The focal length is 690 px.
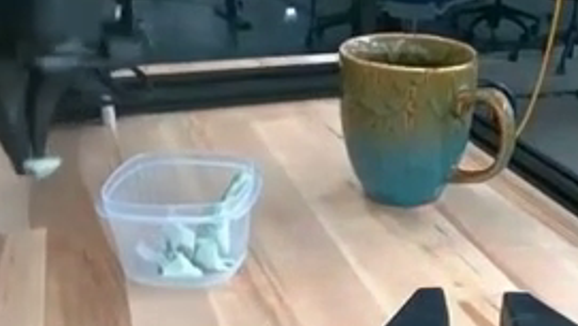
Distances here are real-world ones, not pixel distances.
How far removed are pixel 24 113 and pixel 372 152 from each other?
23.9cm

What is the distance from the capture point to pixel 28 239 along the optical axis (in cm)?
49.4

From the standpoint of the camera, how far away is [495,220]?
1.645 ft

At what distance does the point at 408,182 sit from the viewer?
503 millimetres

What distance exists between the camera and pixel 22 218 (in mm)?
523

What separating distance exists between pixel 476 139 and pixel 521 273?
22.2cm

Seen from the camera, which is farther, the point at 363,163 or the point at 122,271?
the point at 363,163

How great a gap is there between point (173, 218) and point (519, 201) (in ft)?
0.906

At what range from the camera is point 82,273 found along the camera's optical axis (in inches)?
17.80

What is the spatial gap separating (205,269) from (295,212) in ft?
0.377

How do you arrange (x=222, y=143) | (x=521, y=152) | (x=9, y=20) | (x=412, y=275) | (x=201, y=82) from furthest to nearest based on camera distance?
(x=201, y=82), (x=222, y=143), (x=521, y=152), (x=9, y=20), (x=412, y=275)

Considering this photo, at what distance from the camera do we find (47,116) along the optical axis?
0.530 m

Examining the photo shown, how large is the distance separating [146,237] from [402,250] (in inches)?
6.51

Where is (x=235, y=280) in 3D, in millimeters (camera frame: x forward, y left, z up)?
(441, 31, -73)

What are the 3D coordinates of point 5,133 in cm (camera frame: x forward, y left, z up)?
(51.5, 18.9, 1.9)

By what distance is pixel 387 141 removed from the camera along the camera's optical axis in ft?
1.600

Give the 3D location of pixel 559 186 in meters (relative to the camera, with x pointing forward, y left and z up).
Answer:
(0.537, -0.220, -0.019)

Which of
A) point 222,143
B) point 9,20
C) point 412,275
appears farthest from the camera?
point 222,143

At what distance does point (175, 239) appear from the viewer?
1.360ft

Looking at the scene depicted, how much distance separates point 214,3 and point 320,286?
3.376m

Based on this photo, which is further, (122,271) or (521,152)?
(521,152)

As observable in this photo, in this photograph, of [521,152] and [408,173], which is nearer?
[408,173]

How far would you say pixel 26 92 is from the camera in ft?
1.678
